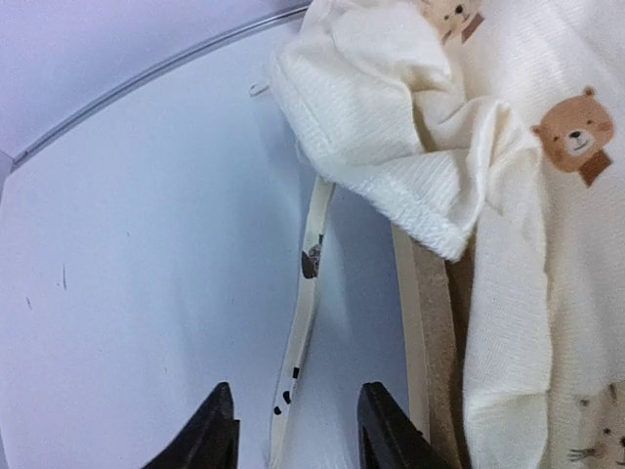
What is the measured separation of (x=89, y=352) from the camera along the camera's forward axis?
8.42 inches

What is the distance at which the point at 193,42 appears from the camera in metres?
0.338

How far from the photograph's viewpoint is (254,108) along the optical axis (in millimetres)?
259

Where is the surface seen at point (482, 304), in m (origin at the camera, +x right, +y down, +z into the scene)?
(0.050, 0.021, 0.081)

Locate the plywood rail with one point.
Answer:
(430,342)

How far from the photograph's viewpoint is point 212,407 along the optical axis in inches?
3.00

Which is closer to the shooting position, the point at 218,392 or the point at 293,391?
the point at 218,392

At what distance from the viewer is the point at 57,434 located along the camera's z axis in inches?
7.61

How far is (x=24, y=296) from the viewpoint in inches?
9.86

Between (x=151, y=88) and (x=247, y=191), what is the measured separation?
189mm

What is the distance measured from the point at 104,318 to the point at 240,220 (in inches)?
5.30

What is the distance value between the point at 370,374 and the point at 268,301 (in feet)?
0.249

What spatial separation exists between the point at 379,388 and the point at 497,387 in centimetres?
3.3

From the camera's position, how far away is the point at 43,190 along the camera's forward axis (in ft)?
0.974

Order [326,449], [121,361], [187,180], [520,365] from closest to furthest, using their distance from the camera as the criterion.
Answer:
[520,365] → [326,449] → [121,361] → [187,180]

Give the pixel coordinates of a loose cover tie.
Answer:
[305,327]

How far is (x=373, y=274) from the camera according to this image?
19.3cm

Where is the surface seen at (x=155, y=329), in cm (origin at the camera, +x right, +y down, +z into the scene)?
(-10.3, 7.0, 20.9)

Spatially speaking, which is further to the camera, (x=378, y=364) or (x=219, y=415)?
(x=378, y=364)
